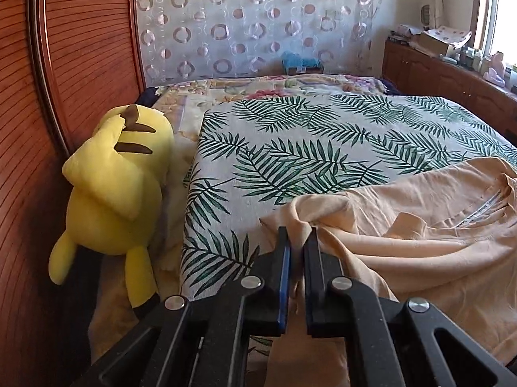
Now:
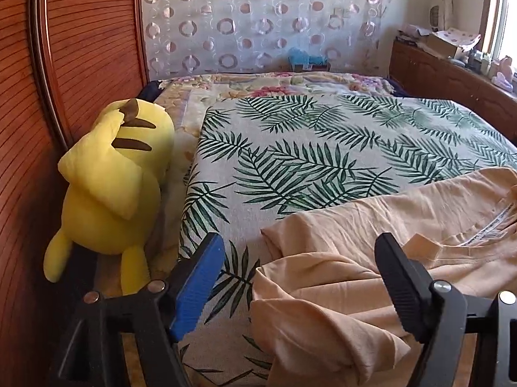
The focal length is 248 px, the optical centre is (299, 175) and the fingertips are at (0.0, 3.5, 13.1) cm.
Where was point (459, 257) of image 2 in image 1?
[447, 237]
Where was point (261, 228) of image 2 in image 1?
[260, 218]
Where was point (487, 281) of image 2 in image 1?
[478, 257]
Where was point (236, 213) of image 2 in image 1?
[236, 205]
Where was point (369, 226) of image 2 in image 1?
[360, 212]
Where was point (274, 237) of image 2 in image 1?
[272, 224]
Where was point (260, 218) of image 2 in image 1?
[258, 209]
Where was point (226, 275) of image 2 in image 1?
[228, 261]
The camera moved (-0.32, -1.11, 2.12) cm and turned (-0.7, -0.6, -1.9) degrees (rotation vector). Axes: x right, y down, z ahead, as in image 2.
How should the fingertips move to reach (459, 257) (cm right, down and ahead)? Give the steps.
Match in image 1: (447, 237)
Lens distortion: too large to triangulate
Depth ≈ 19.3 cm
Right of the camera ≈ 15.5 cm
Down from the camera ≈ 8.0 cm
Offset = (right, down, depth) − fingertips = (15.5, 8.0, 19.3) − (0.0, 3.5, 13.1) = (15.5, 4.5, 6.2) cm
Between the fingers? no
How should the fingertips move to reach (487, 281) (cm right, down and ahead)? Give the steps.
Match in image 1: (478, 257)
Lens distortion: too large to triangulate
Depth ≈ 16.3 cm
Right of the camera ≈ 17.4 cm
Down from the camera ≈ 9.9 cm
Offset = (right, down, depth) − fingertips = (17.4, 9.9, 16.3) − (0.0, 3.5, 13.1) = (17.4, 6.4, 3.2) cm
Between the fingers? no
